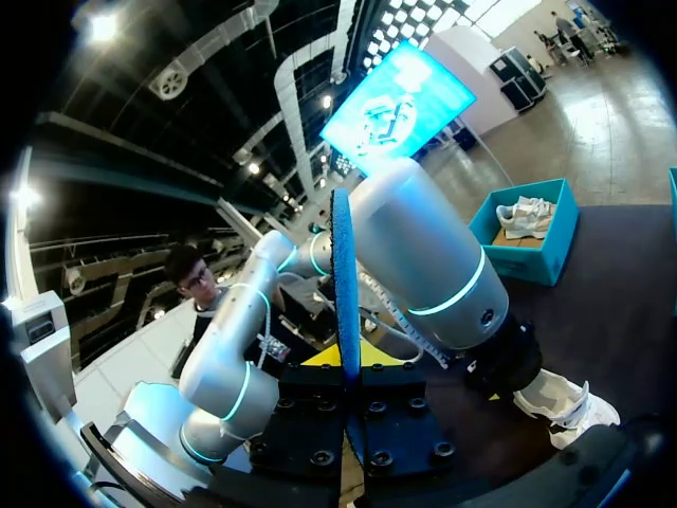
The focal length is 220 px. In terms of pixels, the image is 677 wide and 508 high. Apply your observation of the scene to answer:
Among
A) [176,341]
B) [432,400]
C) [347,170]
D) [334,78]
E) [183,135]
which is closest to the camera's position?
[432,400]

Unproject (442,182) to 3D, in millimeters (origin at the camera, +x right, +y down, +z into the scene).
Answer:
(1992, -1738, 4490)

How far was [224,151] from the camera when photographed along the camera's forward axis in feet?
14.212

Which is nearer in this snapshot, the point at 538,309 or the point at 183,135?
the point at 538,309

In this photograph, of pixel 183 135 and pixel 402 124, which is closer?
pixel 402 124

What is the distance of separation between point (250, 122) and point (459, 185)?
4.885m

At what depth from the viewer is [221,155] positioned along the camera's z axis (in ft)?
14.226

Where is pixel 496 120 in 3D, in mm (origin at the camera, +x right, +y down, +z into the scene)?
(3640, -3567, 3952)

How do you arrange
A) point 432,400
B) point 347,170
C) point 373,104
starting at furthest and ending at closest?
point 347,170 → point 373,104 → point 432,400

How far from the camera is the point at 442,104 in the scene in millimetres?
1133

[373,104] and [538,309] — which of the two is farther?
[373,104]

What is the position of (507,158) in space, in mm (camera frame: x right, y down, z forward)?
(2532, -1683, 2744)

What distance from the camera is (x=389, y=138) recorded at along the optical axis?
4.633ft

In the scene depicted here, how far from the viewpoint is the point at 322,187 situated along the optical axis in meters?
6.669

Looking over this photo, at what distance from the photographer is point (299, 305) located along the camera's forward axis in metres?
3.306

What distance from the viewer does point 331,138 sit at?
60.20 inches

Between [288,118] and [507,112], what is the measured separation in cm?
554.5

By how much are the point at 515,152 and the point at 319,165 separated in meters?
5.520

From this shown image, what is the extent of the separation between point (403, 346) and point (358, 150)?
1.383 m

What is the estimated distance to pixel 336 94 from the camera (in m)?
5.012

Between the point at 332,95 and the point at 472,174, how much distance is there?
441.0 centimetres

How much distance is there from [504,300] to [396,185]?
0.156 m

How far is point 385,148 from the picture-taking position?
57.94 inches
